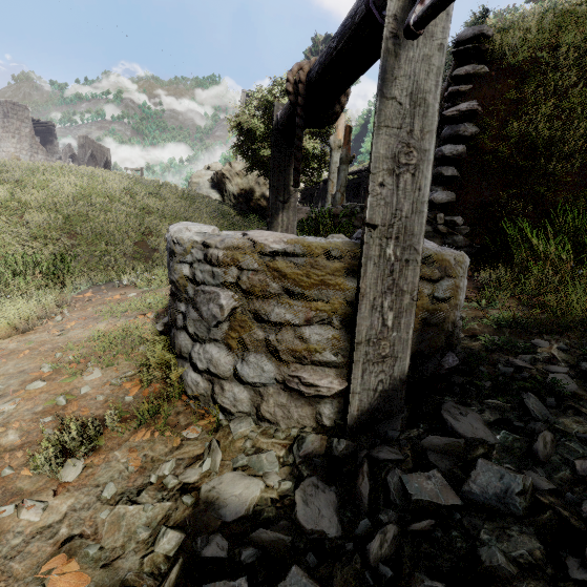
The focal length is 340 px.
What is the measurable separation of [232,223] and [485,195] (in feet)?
31.6

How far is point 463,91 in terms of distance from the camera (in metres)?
4.35

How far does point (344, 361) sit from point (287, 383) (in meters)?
0.29

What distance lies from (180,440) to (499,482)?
1.33 meters

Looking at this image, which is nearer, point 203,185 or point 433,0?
point 433,0

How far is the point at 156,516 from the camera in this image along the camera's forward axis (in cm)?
124

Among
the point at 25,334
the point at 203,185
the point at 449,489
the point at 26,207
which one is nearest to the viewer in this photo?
the point at 449,489

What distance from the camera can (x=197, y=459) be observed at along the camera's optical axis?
148 centimetres

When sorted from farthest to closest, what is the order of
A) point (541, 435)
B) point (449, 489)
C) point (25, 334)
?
point (25, 334)
point (541, 435)
point (449, 489)

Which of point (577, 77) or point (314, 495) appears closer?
point (314, 495)

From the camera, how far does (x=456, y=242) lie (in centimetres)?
436

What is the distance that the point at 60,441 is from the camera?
1681 mm

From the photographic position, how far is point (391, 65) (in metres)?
1.31

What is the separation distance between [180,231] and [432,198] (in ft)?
11.9

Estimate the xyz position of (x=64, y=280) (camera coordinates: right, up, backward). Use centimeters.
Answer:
(-416, 23, -603)

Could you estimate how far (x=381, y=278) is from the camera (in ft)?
4.77

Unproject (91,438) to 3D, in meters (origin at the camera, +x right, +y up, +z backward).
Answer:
(-1.01, -0.73, -1.68)

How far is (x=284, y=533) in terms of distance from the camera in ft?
3.72

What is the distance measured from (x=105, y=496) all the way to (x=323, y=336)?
109 cm

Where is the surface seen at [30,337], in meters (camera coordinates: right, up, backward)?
(-2.59, -0.44, -3.28)

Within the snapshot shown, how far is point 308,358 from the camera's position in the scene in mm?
1545

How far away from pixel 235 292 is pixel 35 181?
885 centimetres

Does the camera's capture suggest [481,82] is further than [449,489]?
Yes
